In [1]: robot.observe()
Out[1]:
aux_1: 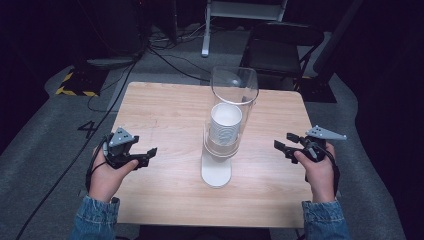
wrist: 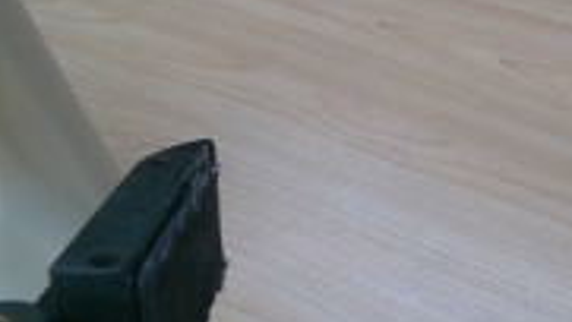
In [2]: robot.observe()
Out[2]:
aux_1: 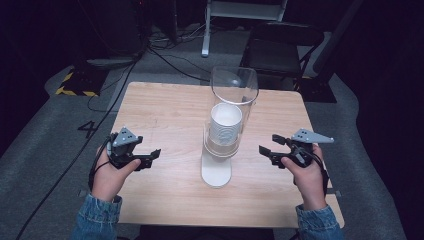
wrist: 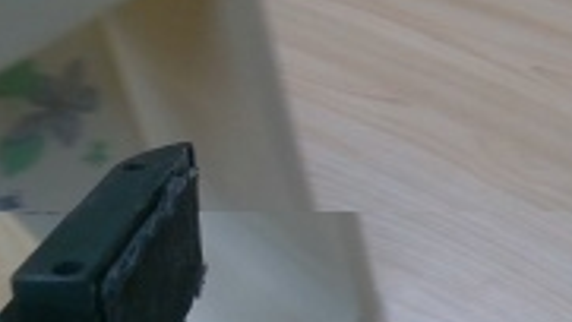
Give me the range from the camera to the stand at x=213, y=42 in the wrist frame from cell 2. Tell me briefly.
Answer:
I'd estimate 18.8 centimeters.
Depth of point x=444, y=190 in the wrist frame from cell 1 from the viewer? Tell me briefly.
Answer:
28.9 centimeters from the camera.
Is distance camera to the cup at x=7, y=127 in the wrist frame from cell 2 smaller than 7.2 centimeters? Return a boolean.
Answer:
False
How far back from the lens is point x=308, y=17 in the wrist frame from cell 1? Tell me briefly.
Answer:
It's roughly 39.6 centimeters from the lens.
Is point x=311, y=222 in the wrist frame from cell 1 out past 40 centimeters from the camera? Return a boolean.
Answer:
False
